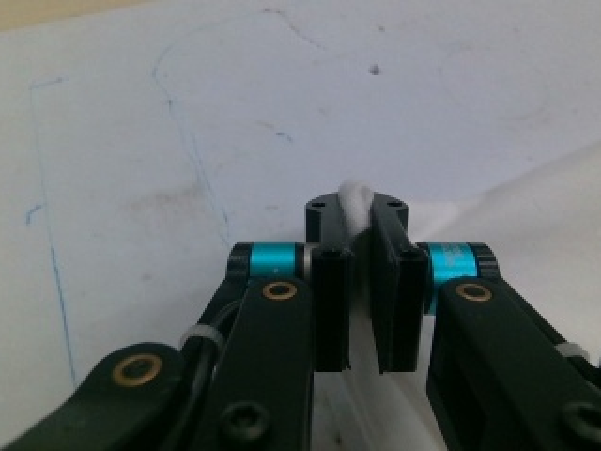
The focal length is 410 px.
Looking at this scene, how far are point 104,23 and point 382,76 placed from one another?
13.9 centimetres

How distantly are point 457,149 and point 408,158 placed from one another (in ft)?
0.07

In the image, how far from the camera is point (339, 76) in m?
0.18

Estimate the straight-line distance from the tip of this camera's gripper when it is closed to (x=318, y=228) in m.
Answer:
0.01

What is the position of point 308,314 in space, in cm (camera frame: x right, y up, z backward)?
(0.1, -1.5, -6.8)

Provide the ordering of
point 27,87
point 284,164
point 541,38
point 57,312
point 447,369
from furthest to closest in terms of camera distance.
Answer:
point 541,38 > point 27,87 > point 284,164 > point 57,312 > point 447,369

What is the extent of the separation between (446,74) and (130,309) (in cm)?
16.3

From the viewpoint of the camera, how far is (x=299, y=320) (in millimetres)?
66

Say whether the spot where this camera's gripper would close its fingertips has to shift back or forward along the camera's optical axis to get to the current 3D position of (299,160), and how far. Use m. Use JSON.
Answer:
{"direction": "forward", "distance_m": 0.046}

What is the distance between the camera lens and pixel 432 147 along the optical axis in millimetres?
161

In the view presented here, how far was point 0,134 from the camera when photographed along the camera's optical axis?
16.5 cm

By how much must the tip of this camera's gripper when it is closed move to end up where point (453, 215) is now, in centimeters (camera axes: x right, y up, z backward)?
(4.1, 0.6, -3.3)

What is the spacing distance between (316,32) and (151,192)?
116mm

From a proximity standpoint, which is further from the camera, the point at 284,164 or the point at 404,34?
the point at 404,34

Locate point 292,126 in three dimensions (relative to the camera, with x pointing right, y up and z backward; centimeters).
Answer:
(-0.3, 4.0, -16.6)

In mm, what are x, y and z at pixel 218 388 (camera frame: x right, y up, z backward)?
(-11, -21, -53)

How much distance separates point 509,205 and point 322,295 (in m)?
0.10

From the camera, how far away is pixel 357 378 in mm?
100

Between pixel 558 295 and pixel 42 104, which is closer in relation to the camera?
pixel 558 295

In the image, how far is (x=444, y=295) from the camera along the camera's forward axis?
0.238ft

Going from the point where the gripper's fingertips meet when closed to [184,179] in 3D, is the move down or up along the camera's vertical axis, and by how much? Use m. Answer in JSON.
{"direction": "up", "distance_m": 0.019}

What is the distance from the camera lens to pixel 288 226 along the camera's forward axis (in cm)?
14.2

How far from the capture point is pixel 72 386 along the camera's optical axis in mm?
115

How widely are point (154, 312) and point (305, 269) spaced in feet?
0.20

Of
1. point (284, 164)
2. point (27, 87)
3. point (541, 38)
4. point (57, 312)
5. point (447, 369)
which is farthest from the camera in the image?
point (541, 38)

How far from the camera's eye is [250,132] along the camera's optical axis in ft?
0.54

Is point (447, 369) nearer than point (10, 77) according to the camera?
Yes
